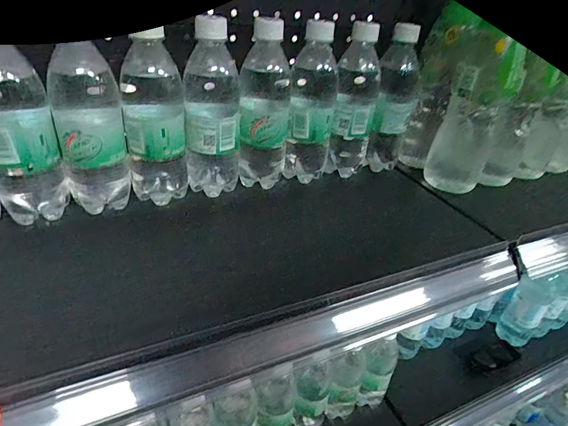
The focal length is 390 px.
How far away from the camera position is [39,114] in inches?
13.42

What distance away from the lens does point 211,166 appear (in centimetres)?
45.0

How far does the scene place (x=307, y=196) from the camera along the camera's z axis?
20.38 inches

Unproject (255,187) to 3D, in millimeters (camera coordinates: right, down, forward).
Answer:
(-36, -31, 486)

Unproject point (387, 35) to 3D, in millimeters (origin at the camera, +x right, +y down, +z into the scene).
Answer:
(133, -226, 495)

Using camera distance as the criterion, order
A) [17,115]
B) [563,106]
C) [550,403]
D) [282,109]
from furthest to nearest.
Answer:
[550,403], [563,106], [282,109], [17,115]

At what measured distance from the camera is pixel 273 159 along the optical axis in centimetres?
47.7

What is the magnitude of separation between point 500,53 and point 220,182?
35.0 cm

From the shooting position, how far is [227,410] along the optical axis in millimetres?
533

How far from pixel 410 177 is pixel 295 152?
179 mm

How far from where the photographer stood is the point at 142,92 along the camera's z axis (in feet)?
1.225

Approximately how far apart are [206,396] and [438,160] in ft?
1.471

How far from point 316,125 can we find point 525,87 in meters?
0.265

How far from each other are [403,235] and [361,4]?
0.304 meters

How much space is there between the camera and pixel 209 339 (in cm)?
53.4

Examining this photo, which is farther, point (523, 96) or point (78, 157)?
point (523, 96)

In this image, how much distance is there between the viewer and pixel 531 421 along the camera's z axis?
1117mm

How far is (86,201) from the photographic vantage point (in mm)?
403

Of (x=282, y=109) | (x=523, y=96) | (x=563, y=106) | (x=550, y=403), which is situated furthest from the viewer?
(x=550, y=403)

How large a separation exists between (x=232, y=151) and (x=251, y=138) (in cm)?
2.6

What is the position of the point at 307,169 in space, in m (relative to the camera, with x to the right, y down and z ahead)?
(0.030, -0.056, 0.496)

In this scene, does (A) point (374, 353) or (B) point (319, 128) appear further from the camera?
(A) point (374, 353)

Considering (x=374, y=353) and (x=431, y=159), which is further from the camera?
(x=374, y=353)
